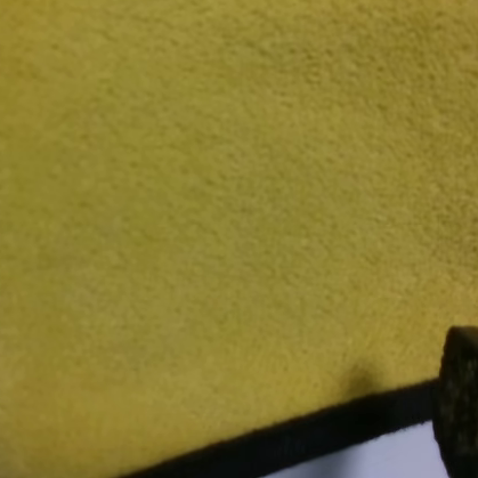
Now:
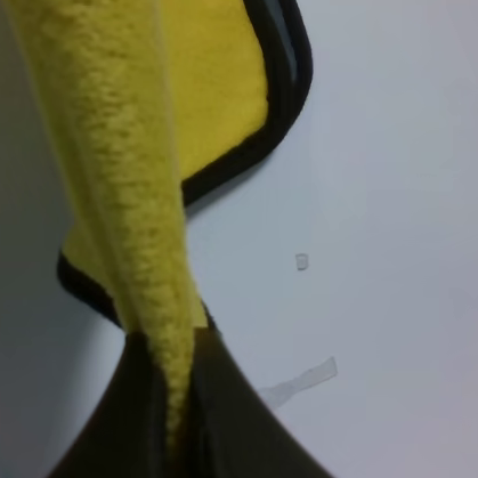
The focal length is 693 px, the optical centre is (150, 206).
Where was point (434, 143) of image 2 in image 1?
out of view
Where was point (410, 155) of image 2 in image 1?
out of view
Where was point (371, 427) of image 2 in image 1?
out of view
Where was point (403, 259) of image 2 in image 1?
out of view
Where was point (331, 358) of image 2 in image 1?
out of view
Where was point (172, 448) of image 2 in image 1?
on the gripper
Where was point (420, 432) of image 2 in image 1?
out of view
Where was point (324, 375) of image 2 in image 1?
out of view
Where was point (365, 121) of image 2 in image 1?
out of view
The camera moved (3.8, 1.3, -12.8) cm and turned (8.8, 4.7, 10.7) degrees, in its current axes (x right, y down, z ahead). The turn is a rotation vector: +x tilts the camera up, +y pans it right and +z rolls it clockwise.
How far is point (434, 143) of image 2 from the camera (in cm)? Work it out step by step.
In image 1: out of view, so can't triangulate
Depth by eye ≈ 33.7 cm
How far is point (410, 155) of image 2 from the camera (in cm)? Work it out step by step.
In image 1: out of view, so can't triangulate
Depth by eye ≈ 33.1 cm
